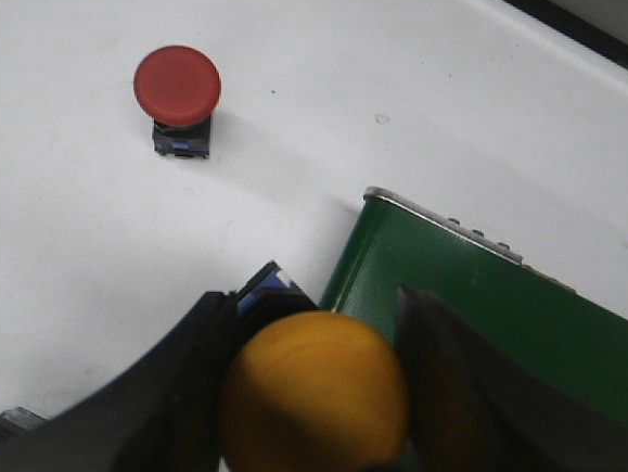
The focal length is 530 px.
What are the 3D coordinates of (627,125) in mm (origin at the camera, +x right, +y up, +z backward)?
(214, 76, -362)

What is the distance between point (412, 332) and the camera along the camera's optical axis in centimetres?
11.6

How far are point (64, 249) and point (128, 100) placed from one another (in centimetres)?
9.2

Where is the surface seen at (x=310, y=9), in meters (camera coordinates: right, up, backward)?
(-0.002, 0.145, -0.333)

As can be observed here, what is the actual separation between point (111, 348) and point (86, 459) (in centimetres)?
24.9

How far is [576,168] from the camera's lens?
0.352m

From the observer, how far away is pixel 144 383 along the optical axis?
0.083 meters

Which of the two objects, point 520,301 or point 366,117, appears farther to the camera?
point 366,117

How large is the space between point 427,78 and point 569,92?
0.100 m

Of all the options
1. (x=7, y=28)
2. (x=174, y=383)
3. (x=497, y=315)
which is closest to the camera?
(x=174, y=383)

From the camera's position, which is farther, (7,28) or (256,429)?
(7,28)

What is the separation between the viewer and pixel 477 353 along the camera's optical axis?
9.4 centimetres

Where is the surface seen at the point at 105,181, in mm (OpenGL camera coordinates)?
(-118, 31, -302)

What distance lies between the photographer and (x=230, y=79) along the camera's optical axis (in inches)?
12.60

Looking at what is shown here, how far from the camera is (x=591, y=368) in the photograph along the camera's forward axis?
0.262 m

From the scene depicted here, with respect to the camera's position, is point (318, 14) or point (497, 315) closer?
point (497, 315)

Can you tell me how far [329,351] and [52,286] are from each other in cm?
23.7

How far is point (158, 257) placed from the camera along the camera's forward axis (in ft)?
0.994

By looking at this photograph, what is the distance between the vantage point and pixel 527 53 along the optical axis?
35.5cm

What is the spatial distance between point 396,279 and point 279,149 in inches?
4.62

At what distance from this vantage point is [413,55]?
1.118ft

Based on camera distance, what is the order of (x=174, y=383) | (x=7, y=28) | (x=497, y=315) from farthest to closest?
1. (x=7, y=28)
2. (x=497, y=315)
3. (x=174, y=383)

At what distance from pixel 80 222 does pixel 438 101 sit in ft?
0.751
